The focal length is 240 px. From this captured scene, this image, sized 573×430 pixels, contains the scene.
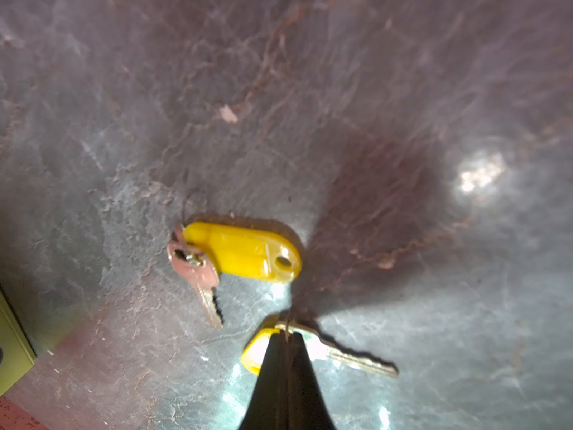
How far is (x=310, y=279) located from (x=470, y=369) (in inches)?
2.58

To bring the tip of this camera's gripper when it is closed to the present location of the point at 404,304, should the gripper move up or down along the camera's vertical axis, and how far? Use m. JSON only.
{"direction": "up", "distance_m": 0.020}

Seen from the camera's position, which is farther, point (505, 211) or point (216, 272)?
point (216, 272)

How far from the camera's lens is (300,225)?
8.0 cm

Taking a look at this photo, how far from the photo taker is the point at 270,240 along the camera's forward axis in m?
0.084

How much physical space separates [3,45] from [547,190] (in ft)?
0.542

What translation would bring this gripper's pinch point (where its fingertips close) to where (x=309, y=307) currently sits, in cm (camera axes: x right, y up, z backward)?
(0.9, 1.4, -0.2)

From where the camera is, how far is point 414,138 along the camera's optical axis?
58 mm

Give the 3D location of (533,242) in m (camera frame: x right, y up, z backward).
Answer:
(0.063, -0.007, -0.062)

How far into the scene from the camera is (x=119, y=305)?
0.486 ft

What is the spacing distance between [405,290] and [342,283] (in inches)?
0.80

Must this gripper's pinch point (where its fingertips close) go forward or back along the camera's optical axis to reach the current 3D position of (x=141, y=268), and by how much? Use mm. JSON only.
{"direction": "forward", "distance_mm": 25}

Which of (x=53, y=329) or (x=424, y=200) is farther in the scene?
(x=53, y=329)

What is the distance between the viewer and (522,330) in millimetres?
75

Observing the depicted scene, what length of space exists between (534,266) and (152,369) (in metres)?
0.228

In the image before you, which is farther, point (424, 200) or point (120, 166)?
point (120, 166)

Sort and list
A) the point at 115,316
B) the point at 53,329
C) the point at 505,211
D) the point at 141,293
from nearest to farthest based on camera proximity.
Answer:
1. the point at 505,211
2. the point at 141,293
3. the point at 115,316
4. the point at 53,329

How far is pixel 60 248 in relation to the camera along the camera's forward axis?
136mm

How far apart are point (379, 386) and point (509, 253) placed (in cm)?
7.9

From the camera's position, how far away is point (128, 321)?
0.156 meters

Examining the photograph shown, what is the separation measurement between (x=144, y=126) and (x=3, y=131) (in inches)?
3.07

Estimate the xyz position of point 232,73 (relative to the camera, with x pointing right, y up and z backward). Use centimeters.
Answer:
(-1.4, 3.5, -6.3)

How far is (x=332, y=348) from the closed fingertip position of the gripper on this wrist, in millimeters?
23

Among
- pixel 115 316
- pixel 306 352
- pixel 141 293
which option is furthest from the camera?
pixel 115 316

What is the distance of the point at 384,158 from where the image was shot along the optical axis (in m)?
0.062

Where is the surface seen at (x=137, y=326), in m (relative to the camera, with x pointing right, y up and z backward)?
(-0.096, -0.067, -0.156)

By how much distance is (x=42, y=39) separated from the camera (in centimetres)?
7.4
